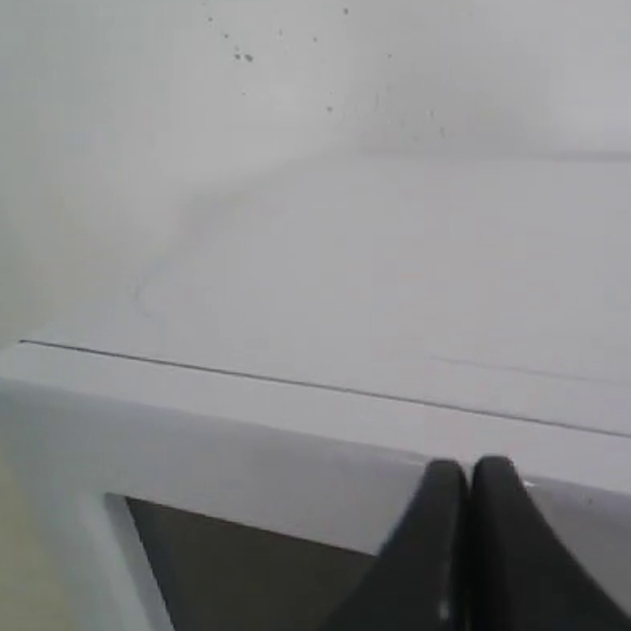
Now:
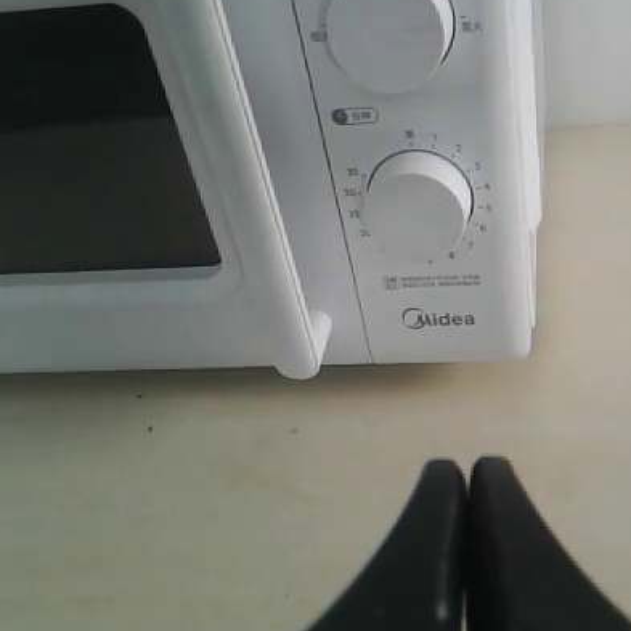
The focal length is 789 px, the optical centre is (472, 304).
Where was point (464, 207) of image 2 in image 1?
out of view
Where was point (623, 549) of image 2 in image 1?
out of view
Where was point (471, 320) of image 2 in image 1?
out of view
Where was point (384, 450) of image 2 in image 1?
out of view
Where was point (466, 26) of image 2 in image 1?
out of view
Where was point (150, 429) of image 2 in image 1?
out of view
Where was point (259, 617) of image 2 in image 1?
out of view
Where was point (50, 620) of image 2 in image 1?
out of view
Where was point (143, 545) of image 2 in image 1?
out of view
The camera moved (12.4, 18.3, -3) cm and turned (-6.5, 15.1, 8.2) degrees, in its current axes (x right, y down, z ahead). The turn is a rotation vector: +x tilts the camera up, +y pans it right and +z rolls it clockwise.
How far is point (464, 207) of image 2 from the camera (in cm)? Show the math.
In image 1: out of view, so can't triangulate
Depth by eye ~ 31.9 cm
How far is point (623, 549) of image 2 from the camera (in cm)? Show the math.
In image 1: out of view, so can't triangulate
Depth by eye ~ 29.8 cm
